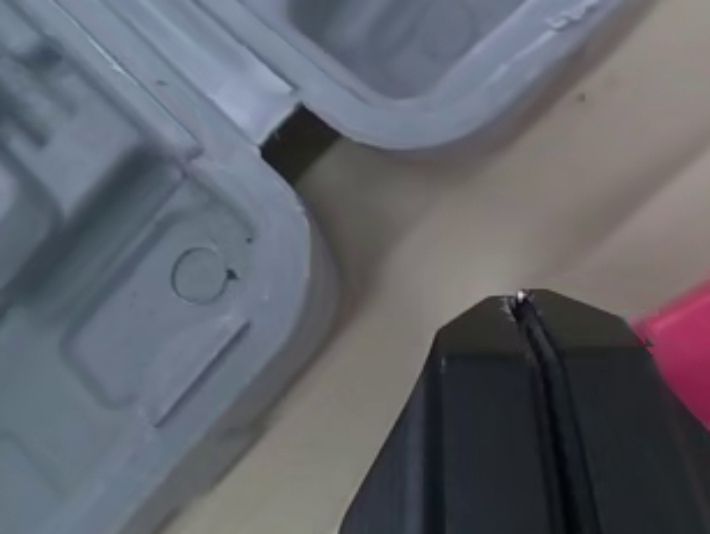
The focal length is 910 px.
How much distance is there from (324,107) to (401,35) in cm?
1.9

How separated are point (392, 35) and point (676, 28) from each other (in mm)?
37

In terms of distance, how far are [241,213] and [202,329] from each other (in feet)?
0.05

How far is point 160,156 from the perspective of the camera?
0.401ft

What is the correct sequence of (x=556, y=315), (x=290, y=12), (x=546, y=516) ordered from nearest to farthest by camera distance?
(x=546, y=516), (x=556, y=315), (x=290, y=12)

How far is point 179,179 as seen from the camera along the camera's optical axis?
123 mm

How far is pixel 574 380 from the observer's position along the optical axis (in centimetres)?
7.4

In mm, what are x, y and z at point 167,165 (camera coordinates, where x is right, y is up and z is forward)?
(-25, 14, 123)

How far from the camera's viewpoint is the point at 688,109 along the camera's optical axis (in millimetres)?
111

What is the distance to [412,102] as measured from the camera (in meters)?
0.10

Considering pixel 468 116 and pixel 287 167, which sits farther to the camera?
pixel 287 167

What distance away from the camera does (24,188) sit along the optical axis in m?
0.12

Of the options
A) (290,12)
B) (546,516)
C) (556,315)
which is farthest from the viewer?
(290,12)

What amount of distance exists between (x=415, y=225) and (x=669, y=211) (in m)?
0.03

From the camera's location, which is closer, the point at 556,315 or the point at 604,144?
the point at 556,315

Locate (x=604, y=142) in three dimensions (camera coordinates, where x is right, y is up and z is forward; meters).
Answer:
(0.032, 0.016, 0.113)

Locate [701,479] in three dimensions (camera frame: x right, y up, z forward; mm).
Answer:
(26, -16, 66)

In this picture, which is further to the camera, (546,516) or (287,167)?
(287,167)

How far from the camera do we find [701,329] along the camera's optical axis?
0.10 m

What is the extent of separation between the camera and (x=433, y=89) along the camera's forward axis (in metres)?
0.10

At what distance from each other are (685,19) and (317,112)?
0.05m

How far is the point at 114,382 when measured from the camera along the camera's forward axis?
125mm

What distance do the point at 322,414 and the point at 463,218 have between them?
3.1 centimetres
